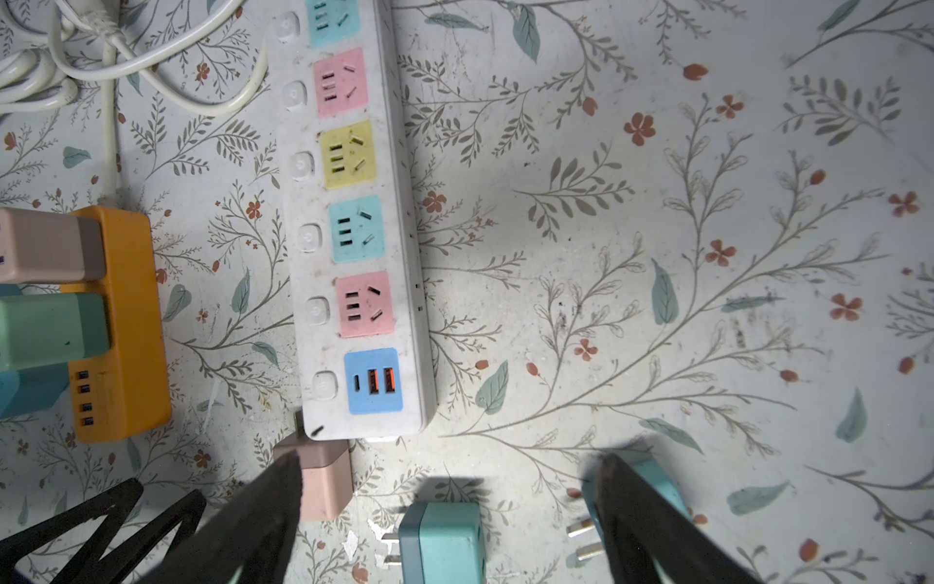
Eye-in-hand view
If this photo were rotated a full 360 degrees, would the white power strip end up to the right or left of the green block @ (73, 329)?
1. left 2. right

2

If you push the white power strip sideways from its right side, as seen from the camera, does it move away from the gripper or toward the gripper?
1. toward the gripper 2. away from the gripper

2

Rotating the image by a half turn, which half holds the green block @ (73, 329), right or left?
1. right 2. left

1

